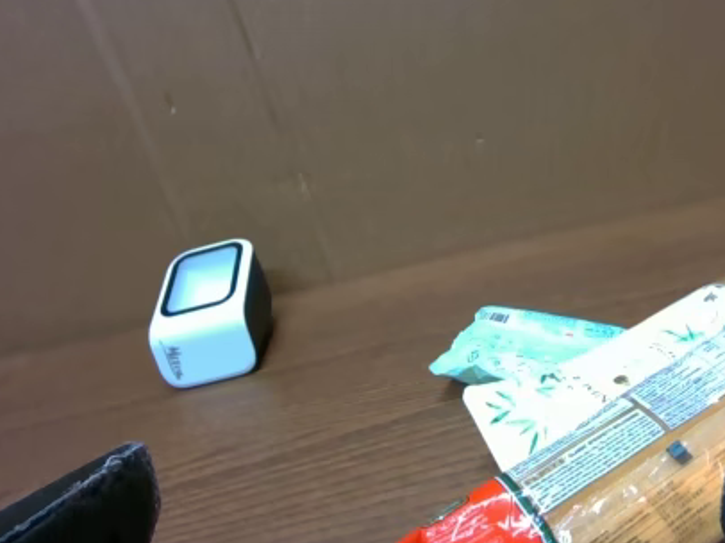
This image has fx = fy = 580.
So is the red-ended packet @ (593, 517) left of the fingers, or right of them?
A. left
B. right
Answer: B
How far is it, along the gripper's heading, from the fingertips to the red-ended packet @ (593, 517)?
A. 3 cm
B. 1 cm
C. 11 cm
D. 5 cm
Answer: C
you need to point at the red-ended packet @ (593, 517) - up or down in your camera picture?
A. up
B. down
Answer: B
